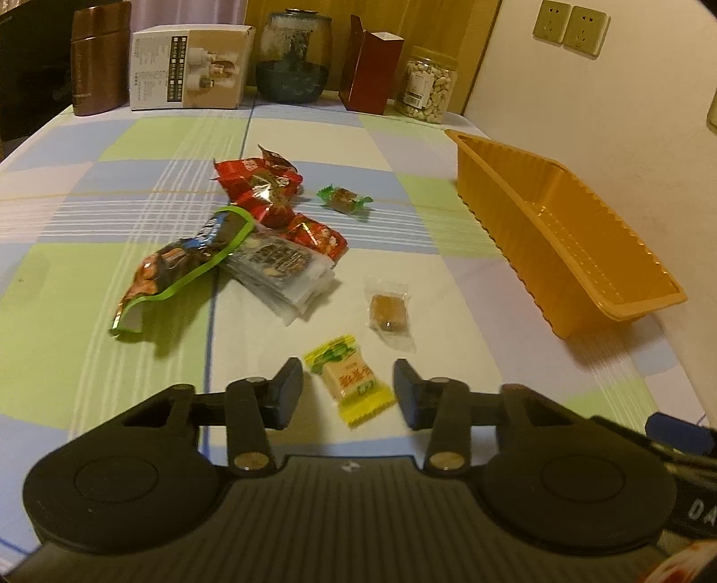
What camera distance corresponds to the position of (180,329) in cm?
17.5

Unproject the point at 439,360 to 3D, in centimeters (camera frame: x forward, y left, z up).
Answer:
(19.5, -5.6, -4.7)

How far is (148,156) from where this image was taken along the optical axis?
1.008ft

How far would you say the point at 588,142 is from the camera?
0.374 m

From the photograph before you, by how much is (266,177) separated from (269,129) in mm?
213

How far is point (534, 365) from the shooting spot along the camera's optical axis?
8.08 inches

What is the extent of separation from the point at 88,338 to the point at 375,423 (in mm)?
172

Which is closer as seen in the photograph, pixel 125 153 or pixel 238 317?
pixel 238 317

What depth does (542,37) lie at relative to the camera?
1.329 ft

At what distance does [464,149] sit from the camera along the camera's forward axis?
0.300 metres

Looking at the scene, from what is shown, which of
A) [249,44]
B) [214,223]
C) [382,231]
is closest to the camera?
[214,223]

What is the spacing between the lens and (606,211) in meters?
0.316

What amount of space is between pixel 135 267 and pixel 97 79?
43.2cm

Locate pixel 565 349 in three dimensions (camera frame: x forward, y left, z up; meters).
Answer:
(0.221, -0.172, -0.052)

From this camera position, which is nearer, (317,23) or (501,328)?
(501,328)

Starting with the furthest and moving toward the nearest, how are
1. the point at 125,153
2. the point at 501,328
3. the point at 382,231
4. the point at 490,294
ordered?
the point at 125,153
the point at 382,231
the point at 490,294
the point at 501,328

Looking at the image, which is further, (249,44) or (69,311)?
(249,44)

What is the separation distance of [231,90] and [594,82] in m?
0.559

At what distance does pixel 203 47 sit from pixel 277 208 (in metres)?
0.353

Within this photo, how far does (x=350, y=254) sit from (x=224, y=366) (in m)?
0.126

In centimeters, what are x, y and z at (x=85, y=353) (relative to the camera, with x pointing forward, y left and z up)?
(14.5, 15.1, -4.0)

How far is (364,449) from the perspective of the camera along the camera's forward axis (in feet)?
0.489

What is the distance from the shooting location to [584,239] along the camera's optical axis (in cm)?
34.6
